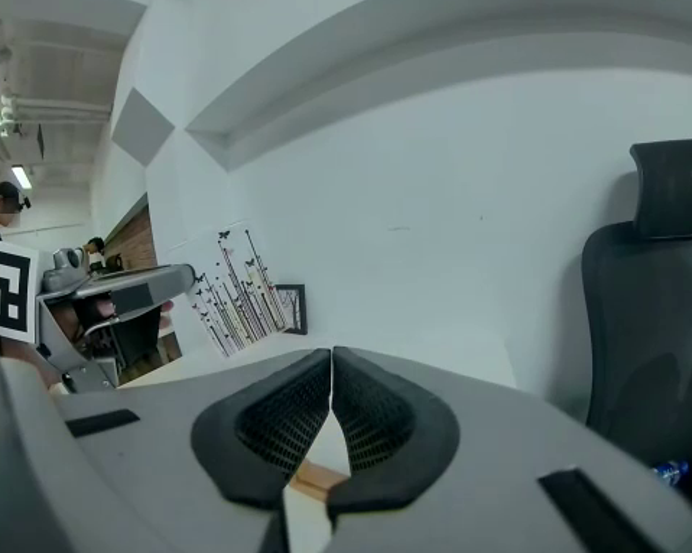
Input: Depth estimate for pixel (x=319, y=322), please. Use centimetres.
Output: approximately 65.8cm
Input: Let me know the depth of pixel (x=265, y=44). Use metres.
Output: approximately 0.302m
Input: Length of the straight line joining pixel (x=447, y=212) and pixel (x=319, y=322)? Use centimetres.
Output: approximately 46.0cm
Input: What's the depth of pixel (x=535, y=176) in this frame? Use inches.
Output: approximately 12.7in
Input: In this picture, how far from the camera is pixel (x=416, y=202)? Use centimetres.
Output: approximately 44.3cm
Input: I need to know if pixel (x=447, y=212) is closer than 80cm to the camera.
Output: yes
